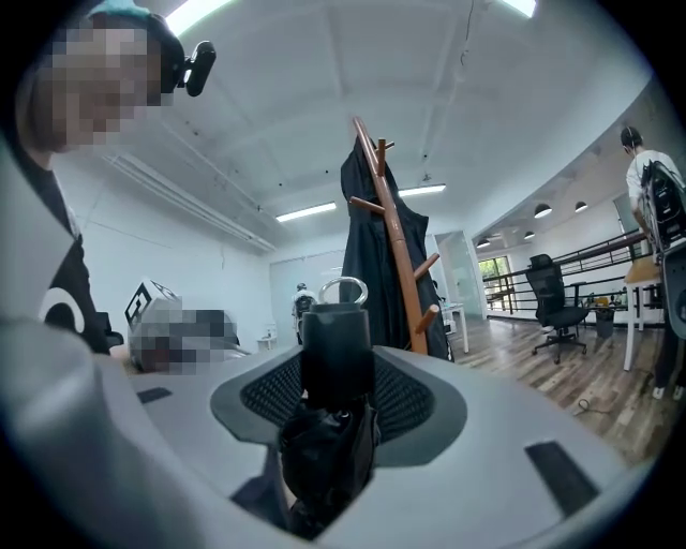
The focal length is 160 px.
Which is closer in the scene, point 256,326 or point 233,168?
point 233,168

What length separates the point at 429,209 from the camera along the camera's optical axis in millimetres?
3825

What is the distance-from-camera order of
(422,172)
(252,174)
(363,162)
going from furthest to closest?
(422,172), (252,174), (363,162)

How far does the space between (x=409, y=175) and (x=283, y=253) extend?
3.765 meters

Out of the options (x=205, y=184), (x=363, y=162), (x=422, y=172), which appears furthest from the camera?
(x=422, y=172)

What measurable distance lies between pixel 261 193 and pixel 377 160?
3809 mm

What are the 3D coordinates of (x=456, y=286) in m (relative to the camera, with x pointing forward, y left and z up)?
(3.632, -2.884, -0.401)

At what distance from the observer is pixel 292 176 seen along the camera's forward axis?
304.6cm

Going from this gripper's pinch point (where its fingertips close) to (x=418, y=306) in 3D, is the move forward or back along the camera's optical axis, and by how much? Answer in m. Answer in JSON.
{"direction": "forward", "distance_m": 0.224}

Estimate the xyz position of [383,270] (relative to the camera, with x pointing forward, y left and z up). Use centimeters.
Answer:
(37.4, -9.5, 0.1)

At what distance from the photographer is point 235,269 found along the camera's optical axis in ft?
10.580

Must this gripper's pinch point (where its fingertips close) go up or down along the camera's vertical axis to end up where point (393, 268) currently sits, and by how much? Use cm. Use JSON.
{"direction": "up", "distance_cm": 5.9}

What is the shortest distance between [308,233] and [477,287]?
15.222 ft

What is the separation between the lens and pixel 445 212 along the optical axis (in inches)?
147.53

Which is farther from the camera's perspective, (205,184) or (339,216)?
(339,216)

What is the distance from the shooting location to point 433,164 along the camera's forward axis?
298.1cm

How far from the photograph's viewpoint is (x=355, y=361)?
0.086 metres

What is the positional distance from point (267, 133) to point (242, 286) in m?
3.099

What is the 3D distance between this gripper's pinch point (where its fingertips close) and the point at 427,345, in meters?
0.313

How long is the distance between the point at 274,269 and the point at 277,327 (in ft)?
5.044

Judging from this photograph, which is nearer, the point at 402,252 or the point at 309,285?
the point at 402,252

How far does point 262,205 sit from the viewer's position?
3.661 metres

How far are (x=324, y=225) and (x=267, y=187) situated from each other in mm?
1711

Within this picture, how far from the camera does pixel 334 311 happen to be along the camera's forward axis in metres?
0.091

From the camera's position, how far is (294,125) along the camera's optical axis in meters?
1.999

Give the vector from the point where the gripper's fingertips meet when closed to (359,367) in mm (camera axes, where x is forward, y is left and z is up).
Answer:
(-20, -17, -3)

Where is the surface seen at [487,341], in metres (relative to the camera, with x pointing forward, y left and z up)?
(2.057, -2.420, -1.182)
